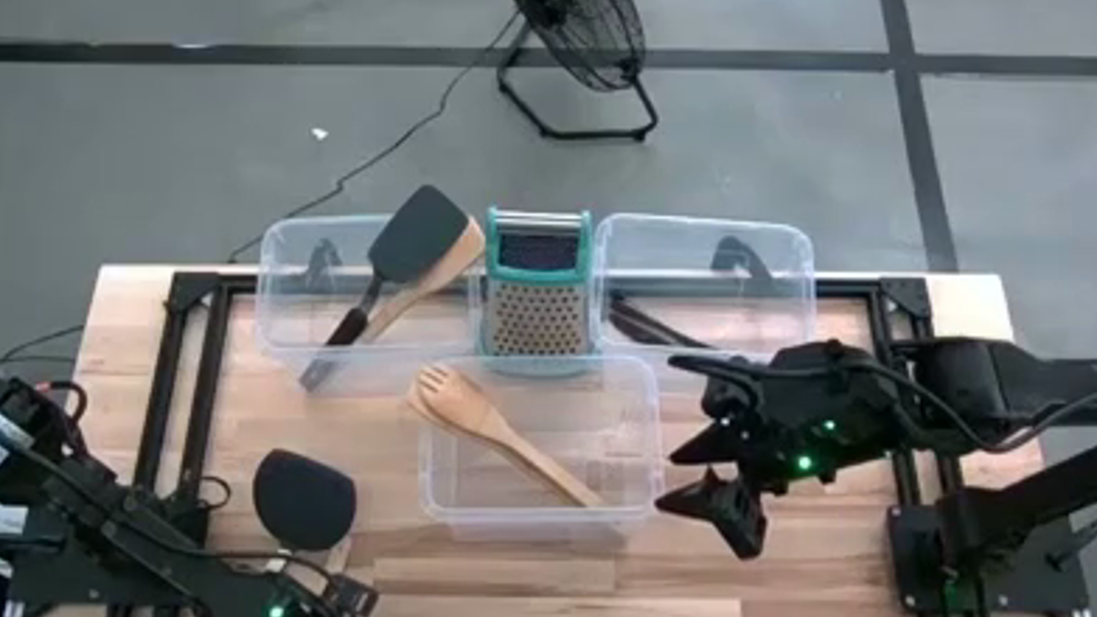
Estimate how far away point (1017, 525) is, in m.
0.870
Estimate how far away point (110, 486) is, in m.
0.670
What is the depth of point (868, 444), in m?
0.654
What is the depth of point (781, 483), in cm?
71.4
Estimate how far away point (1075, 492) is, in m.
0.803
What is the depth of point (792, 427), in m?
0.678
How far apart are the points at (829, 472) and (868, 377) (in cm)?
12.4
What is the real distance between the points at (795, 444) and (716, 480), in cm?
6.6
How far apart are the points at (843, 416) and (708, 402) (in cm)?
11.4
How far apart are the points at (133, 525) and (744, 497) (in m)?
0.465
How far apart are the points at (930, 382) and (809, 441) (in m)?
0.095
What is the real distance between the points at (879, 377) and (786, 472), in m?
0.124
